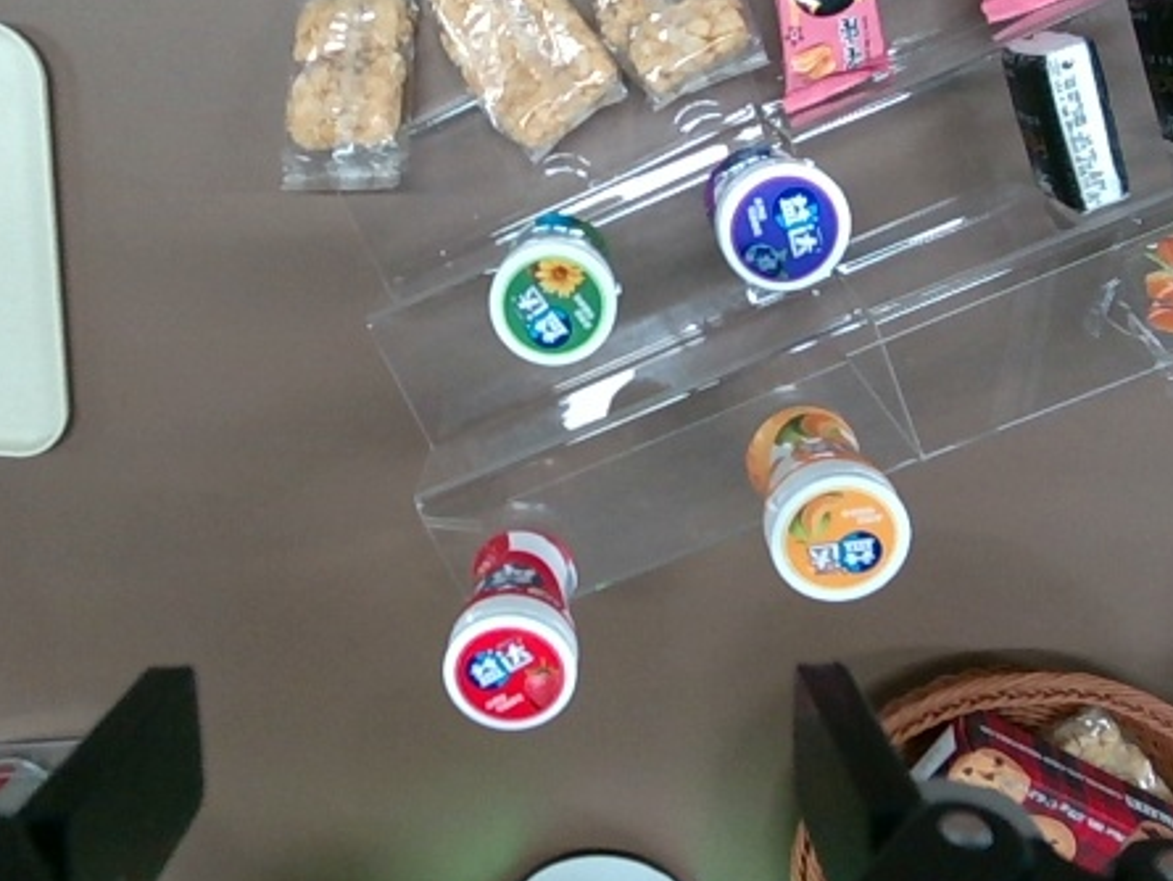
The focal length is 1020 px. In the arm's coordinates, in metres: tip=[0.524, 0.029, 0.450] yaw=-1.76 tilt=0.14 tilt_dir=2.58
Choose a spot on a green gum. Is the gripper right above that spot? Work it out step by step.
Green gum: at (560, 299)
Spot straight below the gripper: (584, 278)
Offset right in the image: about -0.010 m
Offset up in the image: about -0.009 m
Image right, in the arm's axes = (cos(yaw), sin(yaw)) = (cos(-1.76), sin(-1.76)) = (-0.188, -0.982)
Image up, in the arm's axes = (-sin(yaw), cos(yaw)) = (0.982, -0.188)
Move = offset right * image right + offset up * image up = -0.010 * (-0.188, -0.982) + (-0.009) * (0.982, -0.188) = (-0.007, 0.012) m
Target = tip + move = (0.524, 0.029) + (-0.007, 0.012) = (0.517, 0.041) m
Length of the move = sqrt((-0.007)^2 + 0.012^2) = 0.014 m
Lined up (within 0.02 m)? 0.014 < 0.02, so yes
